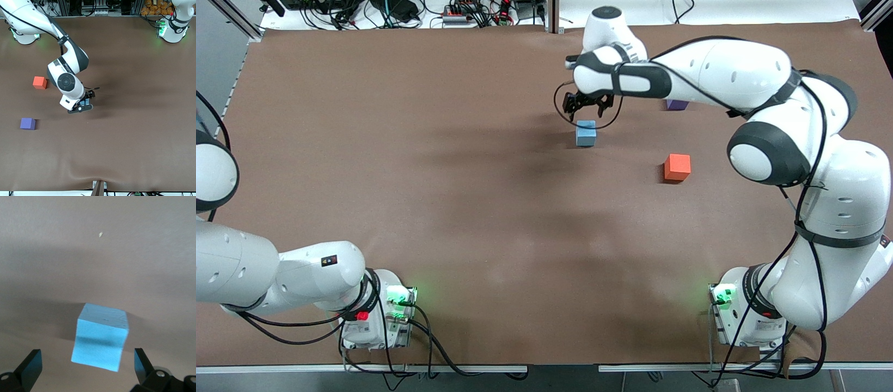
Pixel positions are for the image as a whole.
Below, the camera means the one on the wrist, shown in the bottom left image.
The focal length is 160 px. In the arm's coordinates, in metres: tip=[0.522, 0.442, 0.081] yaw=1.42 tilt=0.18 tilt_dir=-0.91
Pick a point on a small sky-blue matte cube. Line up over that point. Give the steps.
Small sky-blue matte cube: pixel (100, 336)
Going straight down, the gripper lands at: (91, 342)
Offset right in the picture ≈ 0.011 m
Offset up in the picture ≈ 0.008 m
Picture right, in the arm's axes = (cos(yaw), sin(yaw)) = (cos(1.42), sin(1.42)) = (0.150, 0.989)
Picture up, in the arm's axes = (-sin(yaw), cos(yaw)) = (-0.989, 0.150)
Move = offset right · picture right + offset up · picture up = 0.011 · (0.150, 0.989) + 0.008 · (-0.989, 0.150) = (-0.006, 0.012) m
New position = tip + move = (0.522, 0.442) + (-0.006, 0.012) = (0.516, 0.454) m
Length of the move = √((-0.006)² + 0.012²) = 0.013 m
Lined up before moving (within 0.02 m)? 0.013 < 0.02, so yes
